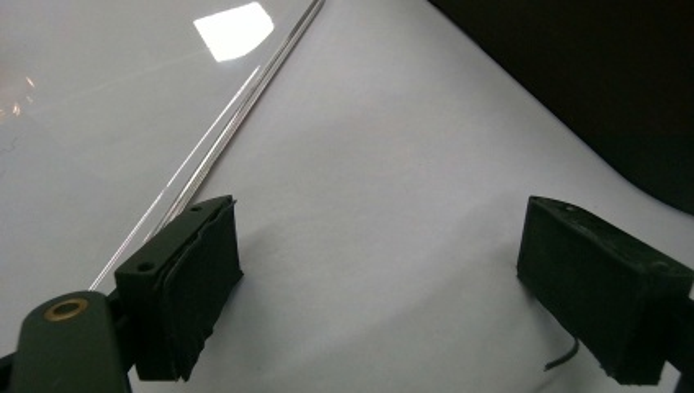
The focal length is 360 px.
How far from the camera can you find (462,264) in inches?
4.04

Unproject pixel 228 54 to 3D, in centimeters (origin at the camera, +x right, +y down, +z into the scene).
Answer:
(-4.9, -5.8, 14.5)

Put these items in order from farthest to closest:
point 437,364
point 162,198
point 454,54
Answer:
point 454,54
point 162,198
point 437,364

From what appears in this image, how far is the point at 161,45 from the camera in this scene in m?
0.149

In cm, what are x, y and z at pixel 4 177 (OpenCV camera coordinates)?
(-11.6, -0.6, 11.9)

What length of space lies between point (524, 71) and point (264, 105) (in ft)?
0.317

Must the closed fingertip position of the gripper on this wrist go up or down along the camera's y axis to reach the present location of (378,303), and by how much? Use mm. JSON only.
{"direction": "down", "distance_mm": 22}

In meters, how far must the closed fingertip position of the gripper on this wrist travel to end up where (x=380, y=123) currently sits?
0.036

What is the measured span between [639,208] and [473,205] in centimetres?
5.1

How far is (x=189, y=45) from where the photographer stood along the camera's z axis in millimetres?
148

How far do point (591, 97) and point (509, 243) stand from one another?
0.054m

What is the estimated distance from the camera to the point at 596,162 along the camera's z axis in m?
0.118

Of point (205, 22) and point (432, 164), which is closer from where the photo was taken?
point (432, 164)

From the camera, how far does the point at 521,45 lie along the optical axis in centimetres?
12.6

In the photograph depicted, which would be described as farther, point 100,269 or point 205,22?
point 205,22

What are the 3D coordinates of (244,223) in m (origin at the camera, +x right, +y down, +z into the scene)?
(-0.032, 0.008, 0.110)

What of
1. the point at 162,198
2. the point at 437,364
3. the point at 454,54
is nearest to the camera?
the point at 437,364

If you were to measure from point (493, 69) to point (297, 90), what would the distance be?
0.252ft

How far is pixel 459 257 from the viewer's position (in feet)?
0.340

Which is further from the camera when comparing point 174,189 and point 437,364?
point 174,189

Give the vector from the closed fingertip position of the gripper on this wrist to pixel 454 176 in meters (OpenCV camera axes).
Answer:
(0.025, -0.014, 0.003)

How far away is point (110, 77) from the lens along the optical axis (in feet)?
0.460

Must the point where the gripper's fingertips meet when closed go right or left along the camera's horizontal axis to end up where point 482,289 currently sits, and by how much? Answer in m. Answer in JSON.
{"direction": "right", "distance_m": 0.028}

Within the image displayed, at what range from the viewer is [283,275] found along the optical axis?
102 mm

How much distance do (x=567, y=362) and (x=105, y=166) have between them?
0.150 m

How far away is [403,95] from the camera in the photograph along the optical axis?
0.436 ft
